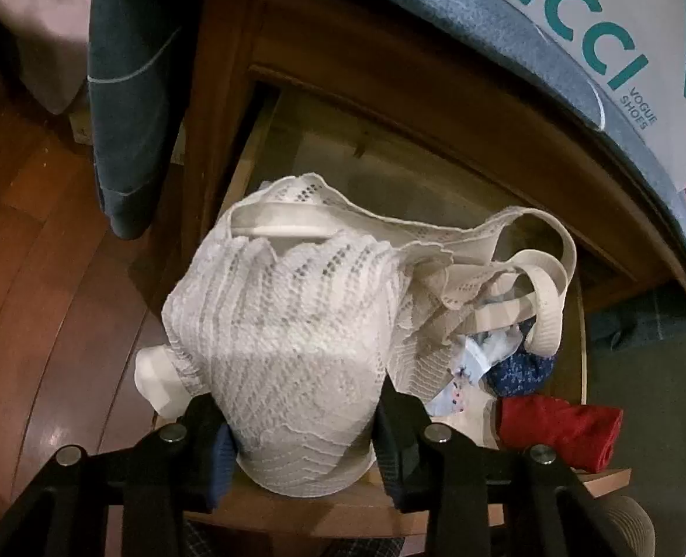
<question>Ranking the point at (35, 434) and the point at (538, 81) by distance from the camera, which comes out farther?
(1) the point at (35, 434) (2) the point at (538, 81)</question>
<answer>(1)</answer>
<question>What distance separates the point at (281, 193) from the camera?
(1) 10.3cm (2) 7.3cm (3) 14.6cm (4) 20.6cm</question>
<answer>(1)</answer>
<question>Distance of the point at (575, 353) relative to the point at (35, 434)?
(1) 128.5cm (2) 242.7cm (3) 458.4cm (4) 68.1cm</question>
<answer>(4)</answer>
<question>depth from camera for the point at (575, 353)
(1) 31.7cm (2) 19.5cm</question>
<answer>(1)</answer>
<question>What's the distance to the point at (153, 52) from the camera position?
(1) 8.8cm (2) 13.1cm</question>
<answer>(2)</answer>
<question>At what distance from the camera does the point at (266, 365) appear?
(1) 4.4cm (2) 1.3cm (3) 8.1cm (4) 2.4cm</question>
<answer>(3)</answer>
